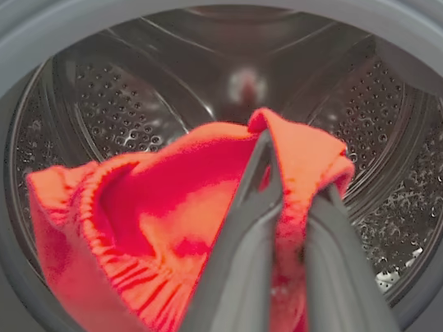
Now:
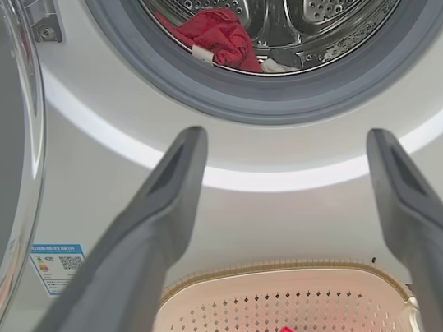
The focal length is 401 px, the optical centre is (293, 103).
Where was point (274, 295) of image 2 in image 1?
out of view
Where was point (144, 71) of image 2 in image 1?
out of view
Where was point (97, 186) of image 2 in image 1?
out of view
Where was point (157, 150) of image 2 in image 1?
out of view
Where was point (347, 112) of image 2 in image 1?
out of view
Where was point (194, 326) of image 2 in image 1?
out of view
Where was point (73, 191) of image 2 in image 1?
out of view
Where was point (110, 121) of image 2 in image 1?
out of view
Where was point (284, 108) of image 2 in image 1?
out of view
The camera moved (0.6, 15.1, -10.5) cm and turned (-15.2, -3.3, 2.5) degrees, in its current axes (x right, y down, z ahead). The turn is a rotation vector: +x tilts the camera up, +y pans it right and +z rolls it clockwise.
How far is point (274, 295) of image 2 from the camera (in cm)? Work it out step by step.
In image 1: out of view, so can't triangulate
Depth ≈ 45.8 cm
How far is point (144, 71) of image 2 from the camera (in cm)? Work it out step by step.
In image 1: out of view, so can't triangulate
Depth ≈ 36.1 cm
